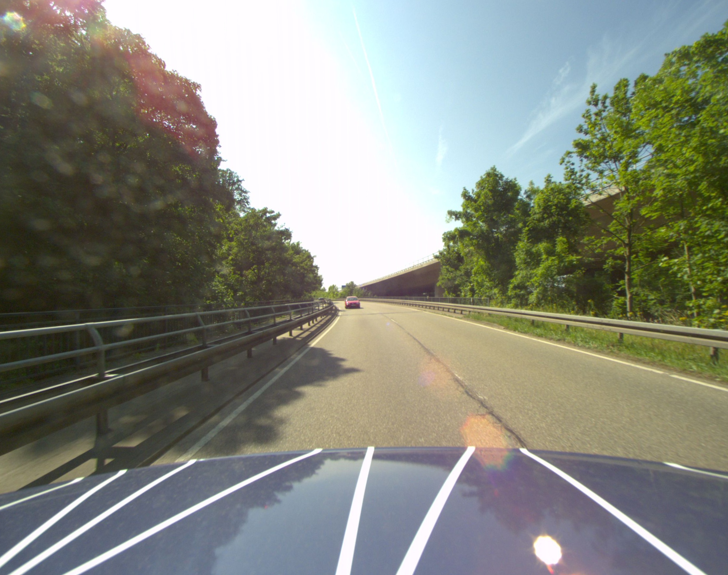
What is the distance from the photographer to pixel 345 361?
24.9ft

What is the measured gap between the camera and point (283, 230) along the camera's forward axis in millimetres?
31773

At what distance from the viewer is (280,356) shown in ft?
26.1

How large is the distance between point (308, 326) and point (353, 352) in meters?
7.02

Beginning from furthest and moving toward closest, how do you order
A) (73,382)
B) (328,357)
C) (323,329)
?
(323,329)
(328,357)
(73,382)

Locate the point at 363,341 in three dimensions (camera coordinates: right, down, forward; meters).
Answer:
(-0.09, 1.97, 10.78)

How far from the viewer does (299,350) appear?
8.89 m

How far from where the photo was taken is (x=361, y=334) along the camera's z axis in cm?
1239

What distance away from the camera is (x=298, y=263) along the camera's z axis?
113 feet

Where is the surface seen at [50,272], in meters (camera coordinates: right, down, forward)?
(-10.34, -0.47, 9.90)

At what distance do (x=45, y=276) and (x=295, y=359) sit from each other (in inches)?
348

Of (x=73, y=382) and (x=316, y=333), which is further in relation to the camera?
(x=316, y=333)

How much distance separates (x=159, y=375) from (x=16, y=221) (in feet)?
40.1

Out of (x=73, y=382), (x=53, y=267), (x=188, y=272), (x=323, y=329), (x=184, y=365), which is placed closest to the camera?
(x=184, y=365)

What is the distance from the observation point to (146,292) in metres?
14.1

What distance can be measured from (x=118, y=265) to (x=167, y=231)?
667cm

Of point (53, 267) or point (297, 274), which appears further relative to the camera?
point (297, 274)

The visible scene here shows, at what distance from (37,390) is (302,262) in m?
31.1

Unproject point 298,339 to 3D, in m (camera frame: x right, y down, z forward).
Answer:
(-2.55, 1.94, 11.12)

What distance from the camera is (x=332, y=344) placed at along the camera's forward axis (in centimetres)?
1039

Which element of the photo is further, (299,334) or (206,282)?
(206,282)

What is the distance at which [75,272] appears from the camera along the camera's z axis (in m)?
10.2

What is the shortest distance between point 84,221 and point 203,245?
836 centimetres
